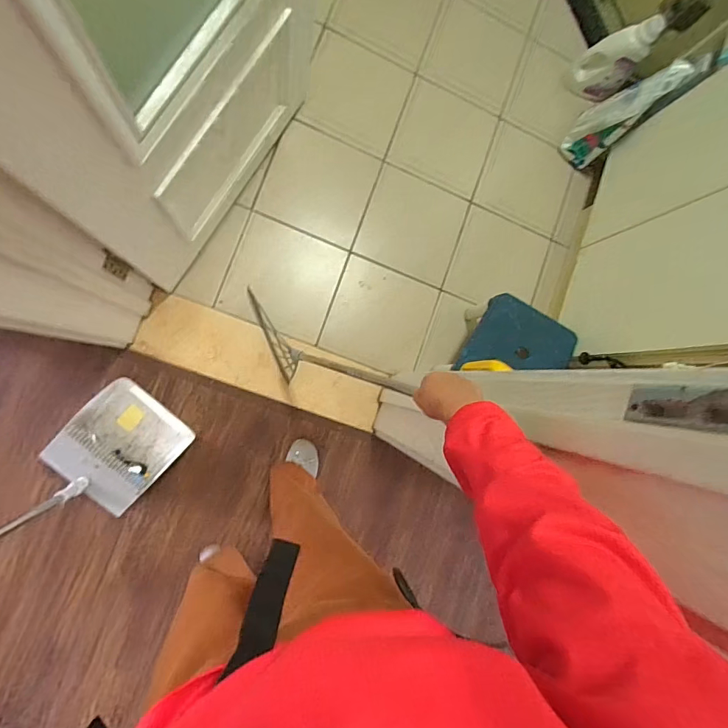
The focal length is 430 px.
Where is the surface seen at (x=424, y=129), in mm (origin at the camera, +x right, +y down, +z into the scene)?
(185, -722, 1310)

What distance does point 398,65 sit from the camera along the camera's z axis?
128.8cm

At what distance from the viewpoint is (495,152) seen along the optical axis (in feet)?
4.366

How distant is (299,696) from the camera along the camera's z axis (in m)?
0.229

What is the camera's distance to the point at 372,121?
4.314 feet

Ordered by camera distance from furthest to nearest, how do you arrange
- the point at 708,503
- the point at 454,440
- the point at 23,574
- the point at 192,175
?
the point at 23,574 > the point at 192,175 > the point at 454,440 > the point at 708,503

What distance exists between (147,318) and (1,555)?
0.689 metres

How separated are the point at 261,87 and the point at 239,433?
825 millimetres

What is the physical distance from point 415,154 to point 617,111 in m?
0.579

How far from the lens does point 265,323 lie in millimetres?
1131

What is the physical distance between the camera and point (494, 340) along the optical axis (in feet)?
3.639

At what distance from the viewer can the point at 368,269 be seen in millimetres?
1235

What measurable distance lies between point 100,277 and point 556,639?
907 mm

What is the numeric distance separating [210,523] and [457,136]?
134.6 cm

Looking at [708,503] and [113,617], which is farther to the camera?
[113,617]

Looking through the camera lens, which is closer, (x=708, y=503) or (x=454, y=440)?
(x=708, y=503)

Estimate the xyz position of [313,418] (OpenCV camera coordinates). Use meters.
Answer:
(-0.140, 0.152, 1.183)

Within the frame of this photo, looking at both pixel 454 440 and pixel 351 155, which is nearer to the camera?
pixel 454 440

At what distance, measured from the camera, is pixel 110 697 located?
107.9 cm

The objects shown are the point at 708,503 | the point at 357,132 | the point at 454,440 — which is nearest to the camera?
the point at 708,503

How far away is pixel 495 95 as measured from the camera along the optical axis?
134.8 cm

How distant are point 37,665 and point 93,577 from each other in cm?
23.9

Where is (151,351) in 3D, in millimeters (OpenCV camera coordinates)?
(-561, -34, 1124)
